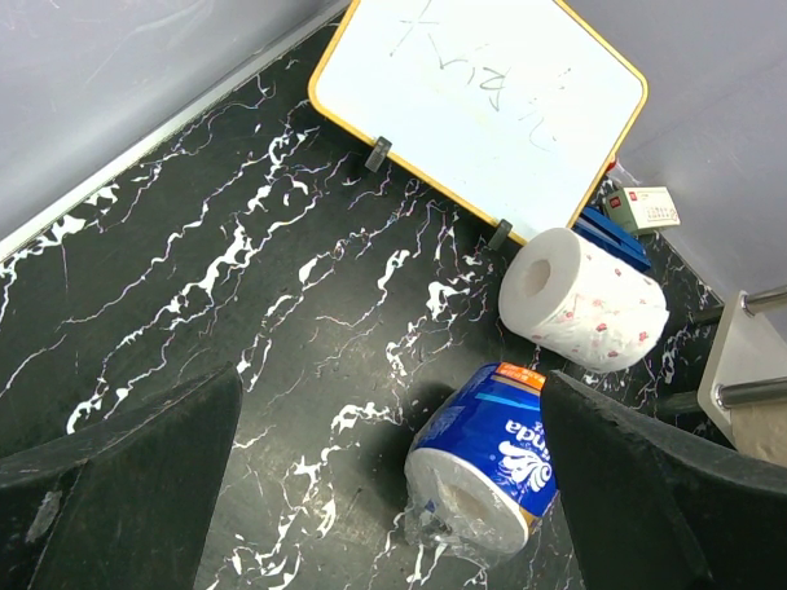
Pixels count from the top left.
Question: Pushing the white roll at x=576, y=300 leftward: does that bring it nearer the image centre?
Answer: yes

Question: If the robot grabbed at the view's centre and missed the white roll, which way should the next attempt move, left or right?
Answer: right

